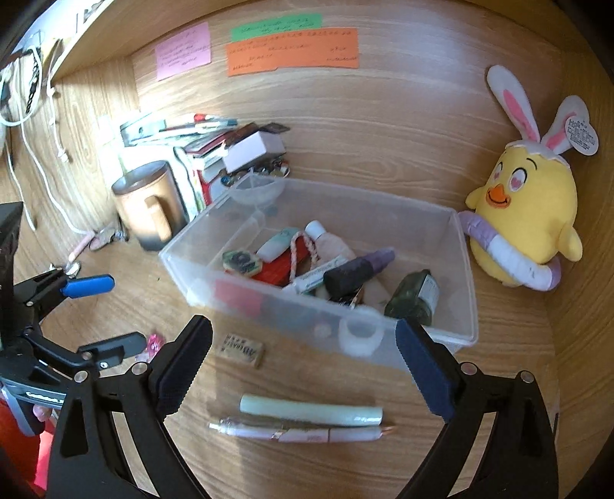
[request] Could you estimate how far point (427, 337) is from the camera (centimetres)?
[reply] 8.4 centimetres.
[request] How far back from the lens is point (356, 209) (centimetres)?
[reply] 26.2 centimetres.
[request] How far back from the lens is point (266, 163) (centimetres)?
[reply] 33.2 centimetres.
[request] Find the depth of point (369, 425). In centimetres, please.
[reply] 13.5 centimetres.
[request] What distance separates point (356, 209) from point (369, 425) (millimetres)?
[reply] 218 millimetres.
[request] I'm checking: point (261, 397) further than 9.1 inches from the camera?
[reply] No.
